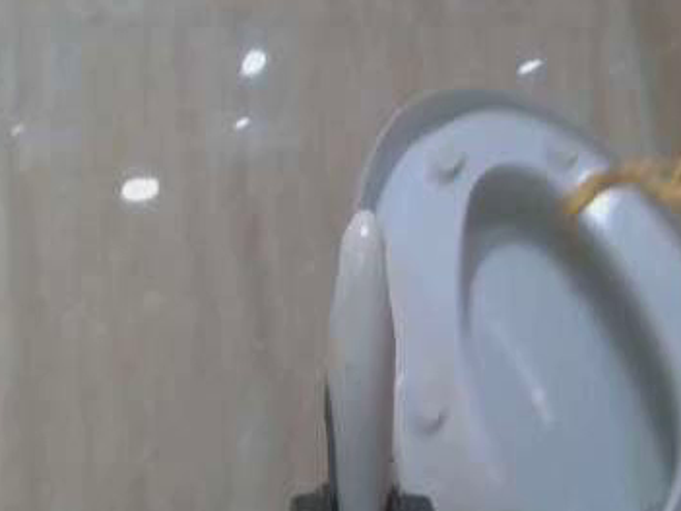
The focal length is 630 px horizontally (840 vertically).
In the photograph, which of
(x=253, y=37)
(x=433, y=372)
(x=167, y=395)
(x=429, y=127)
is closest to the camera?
(x=433, y=372)

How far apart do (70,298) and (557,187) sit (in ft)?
1.911

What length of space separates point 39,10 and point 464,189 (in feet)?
2.050

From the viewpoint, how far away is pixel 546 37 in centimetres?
105.7

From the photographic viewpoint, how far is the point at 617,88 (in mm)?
1075

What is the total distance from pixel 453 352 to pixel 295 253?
40.8 cm

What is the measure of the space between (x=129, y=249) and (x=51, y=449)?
0.207 metres

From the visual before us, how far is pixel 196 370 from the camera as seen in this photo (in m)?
0.803

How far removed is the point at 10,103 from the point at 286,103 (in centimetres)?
36.3

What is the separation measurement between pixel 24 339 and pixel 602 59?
948mm

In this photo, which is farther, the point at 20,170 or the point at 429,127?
the point at 20,170

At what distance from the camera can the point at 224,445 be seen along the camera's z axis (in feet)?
2.645

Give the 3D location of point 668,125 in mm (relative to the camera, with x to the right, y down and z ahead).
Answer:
(564, -166, 1086)

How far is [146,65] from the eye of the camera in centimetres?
87.7

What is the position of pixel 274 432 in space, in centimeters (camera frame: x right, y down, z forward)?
(-8.7, 17.7, 82.9)

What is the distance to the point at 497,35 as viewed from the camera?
1031 millimetres

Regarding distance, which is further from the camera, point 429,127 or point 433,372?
point 429,127

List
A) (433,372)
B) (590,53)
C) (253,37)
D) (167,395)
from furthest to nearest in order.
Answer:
(590,53), (253,37), (167,395), (433,372)

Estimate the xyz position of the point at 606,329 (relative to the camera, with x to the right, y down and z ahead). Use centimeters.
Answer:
(27.4, 5.7, 64.0)

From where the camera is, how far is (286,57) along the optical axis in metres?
0.927

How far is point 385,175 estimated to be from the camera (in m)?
0.598

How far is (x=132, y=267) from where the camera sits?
805 mm

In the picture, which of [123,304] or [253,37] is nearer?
[123,304]
